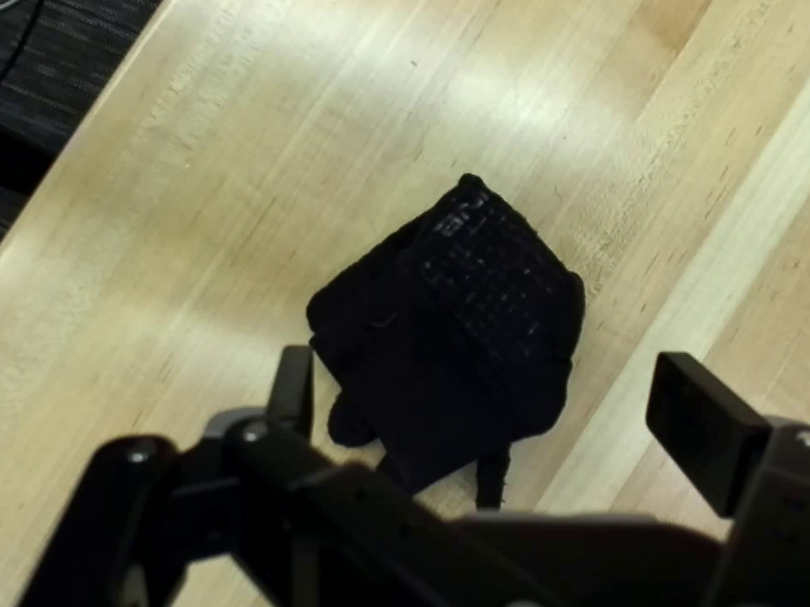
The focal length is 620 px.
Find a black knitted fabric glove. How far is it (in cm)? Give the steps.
Location: (447, 319)
Edge pixels: (380, 439), (526, 223)
Size in the image = √((526 − 380)² + (439 − 223)²) = 261 px
True size ≈ 10.4 cm
Distance from the camera = focal length × true size / size in the image = 620 × 10.4 / 261 = 24.7 cm
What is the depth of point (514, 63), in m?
0.275
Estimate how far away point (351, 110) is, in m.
0.276
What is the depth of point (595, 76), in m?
0.273
